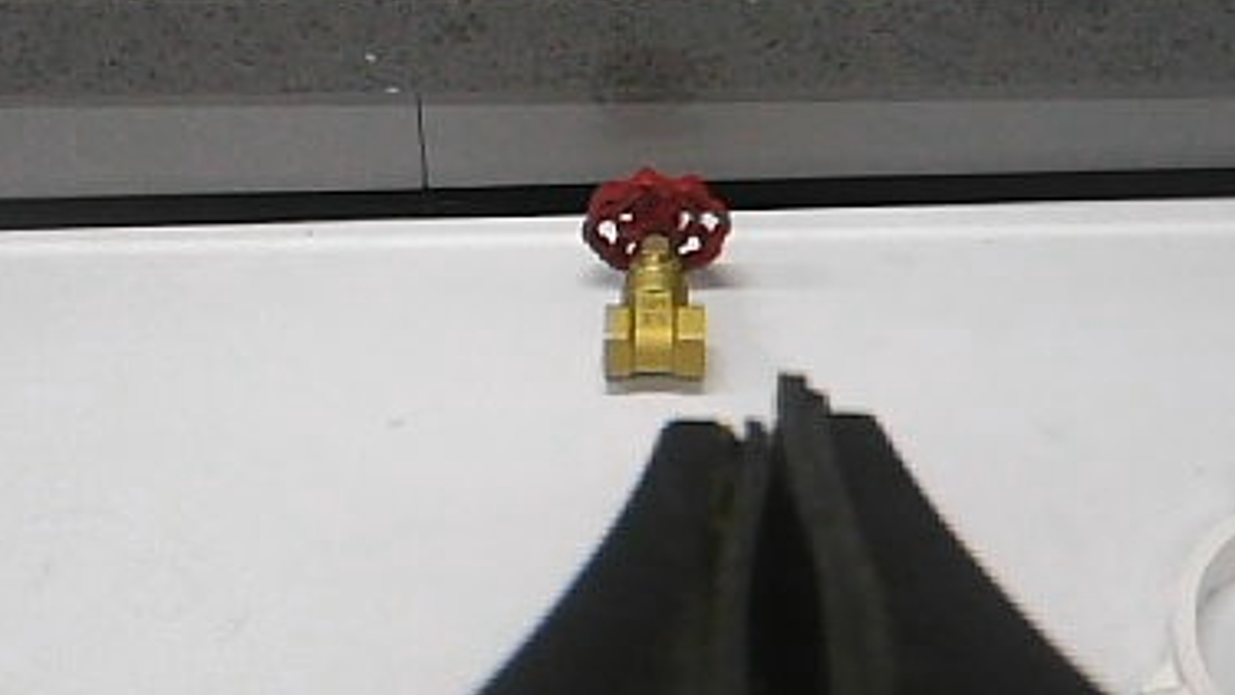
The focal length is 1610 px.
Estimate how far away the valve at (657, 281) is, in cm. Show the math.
True size ≈ 7.1 cm
Edge pixels: (657, 172), (657, 373)
Apparent size = 373 - 172 = 201 px
Depth = focal length × true size / apparent size = 1610 × 7.1 / 201 = 56.9 cm
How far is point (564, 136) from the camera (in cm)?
60.4
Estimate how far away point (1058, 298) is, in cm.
58.1
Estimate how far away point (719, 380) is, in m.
0.539
